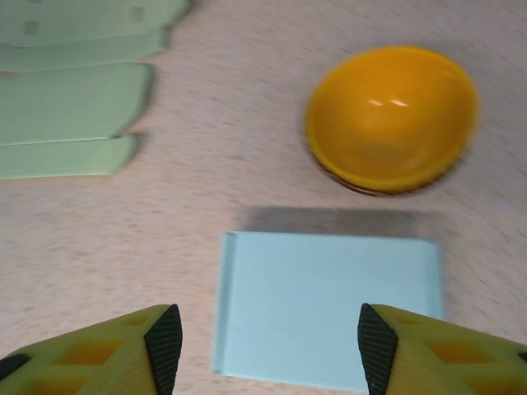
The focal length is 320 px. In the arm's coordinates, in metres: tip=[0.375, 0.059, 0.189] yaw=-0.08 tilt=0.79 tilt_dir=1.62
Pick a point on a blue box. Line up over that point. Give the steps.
Blue box: at (329, 316)
Spot straight below the gripper: (296, 312)
Error right in the picture ≈ 0.022 m
Error up in the picture ≈ -0.003 m
Picture right, in the arm's axes = (cos(yaw), sin(yaw)) = (cos(-0.08), sin(-0.08)) = (0.997, -0.080)
Picture up, in the arm's axes = (-sin(yaw), cos(yaw)) = (0.080, 0.997)
Move = error right × picture right + error up × picture up = 0.022 × (0.997, -0.080) + (-0.003) × (0.080, 0.997) = (0.022, -0.005) m
Goal = tip + move = (0.375, 0.059) + (0.022, -0.005) = (0.397, 0.054) m
Length of the move = √(0.022² + (-0.005)²) = 0.023 m
Already lined up (within 0.02 m)? 0.023 ≥ 0.02, so no
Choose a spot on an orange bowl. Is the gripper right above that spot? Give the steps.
Orange bowl: at (391, 115)
Spot straight below the gripper: (296, 312)
Error right in the picture ≈ 0.082 m
Error up in the picture ≈ 0.146 m
Picture right, in the arm's axes = (cos(yaw), sin(yaw)) = (cos(-0.08), sin(-0.08)) = (0.997, -0.080)
Picture up, in the arm's axes = (-sin(yaw), cos(yaw)) = (0.080, 0.997)
Move = error right × picture right + error up × picture up = 0.082 × (0.997, -0.080) + 0.146 × (0.080, 0.997) = (0.093, 0.139) m
Goal = tip + move = (0.375, 0.059) + (0.093, 0.139) = (0.468, 0.198) m
Length of the move = √(0.093² + 0.139²) = 0.167 m
Lined up (within 0.02 m)? 0.167 ≥ 0.02, so no
